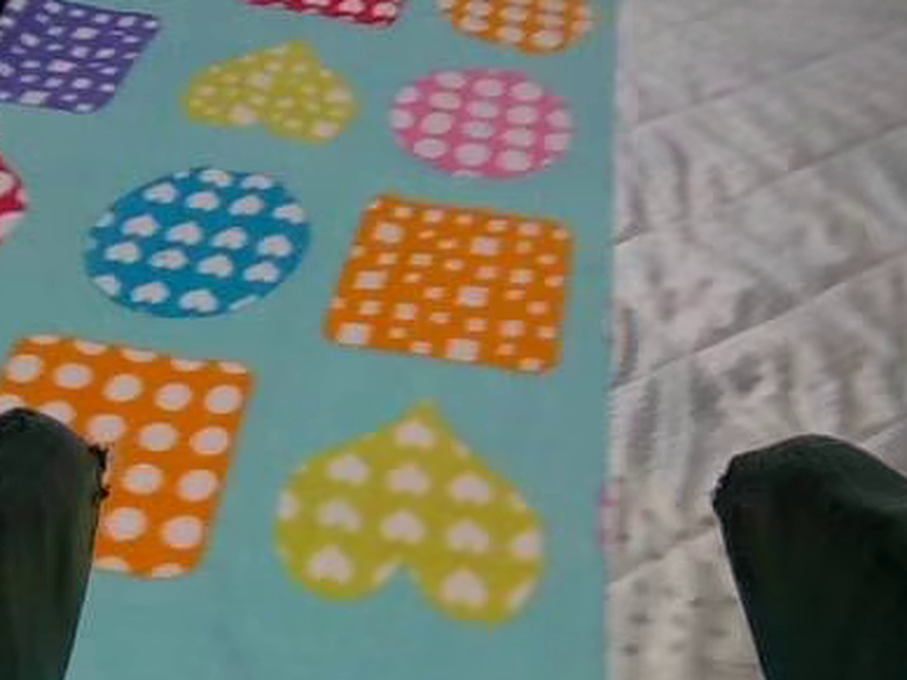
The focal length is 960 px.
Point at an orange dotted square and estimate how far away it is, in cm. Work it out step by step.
Position in the image: (445, 281)
Opposite edges: (344, 267), (564, 300)
Apparent span = sqrt((564 - 344)^2 + (300 - 267)^2) = 222 px
True span ≈ 13.2 cm
Depth = focal length * true span / apparent span = 960 * 13.2 / 222 = 57.1 cm
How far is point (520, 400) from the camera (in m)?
0.513
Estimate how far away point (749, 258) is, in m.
0.598
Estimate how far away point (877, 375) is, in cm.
53.8
